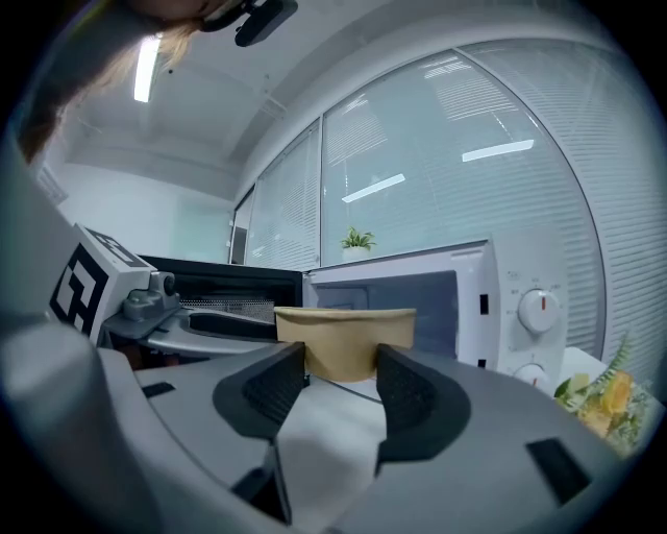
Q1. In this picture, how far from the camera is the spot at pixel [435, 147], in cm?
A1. Around 45.1cm.

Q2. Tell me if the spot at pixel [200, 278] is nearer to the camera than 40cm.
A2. yes

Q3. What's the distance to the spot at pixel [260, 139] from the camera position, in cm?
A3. Somewhere near 192.7cm.

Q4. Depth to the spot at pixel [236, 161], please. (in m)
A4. Its depth is about 2.225m.

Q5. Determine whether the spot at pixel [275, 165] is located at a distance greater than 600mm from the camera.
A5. yes

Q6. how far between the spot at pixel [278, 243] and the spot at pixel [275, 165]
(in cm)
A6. Looks like 92.4cm.

